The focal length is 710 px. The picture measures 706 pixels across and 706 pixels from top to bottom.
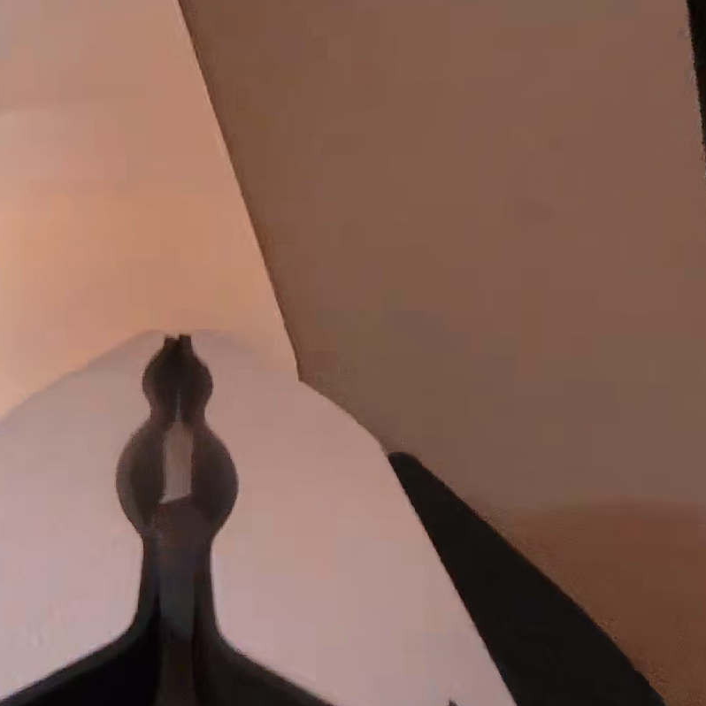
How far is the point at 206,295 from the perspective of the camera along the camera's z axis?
0.484ft

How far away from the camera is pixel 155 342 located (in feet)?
0.383

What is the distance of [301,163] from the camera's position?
159 millimetres

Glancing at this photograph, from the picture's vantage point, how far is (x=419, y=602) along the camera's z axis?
7.8 centimetres

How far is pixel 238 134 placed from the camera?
0.510ft

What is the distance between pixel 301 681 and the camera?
6.6cm

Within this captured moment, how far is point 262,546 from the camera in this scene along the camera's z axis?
0.080 m

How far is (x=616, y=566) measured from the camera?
168 millimetres

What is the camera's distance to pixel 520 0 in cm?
18.2
